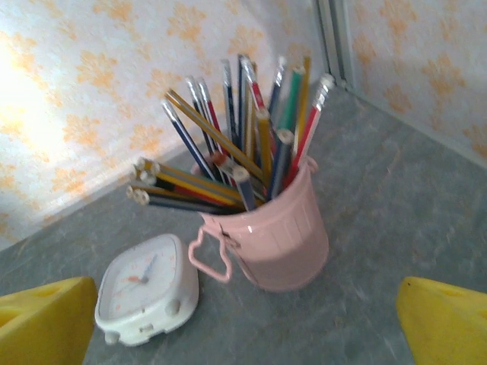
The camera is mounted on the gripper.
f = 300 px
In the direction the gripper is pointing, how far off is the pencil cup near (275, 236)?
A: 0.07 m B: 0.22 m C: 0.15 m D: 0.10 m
D

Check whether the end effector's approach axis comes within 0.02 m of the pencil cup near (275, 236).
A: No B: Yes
A

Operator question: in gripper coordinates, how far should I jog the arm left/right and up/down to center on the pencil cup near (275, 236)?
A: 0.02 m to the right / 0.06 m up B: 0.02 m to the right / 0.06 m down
B

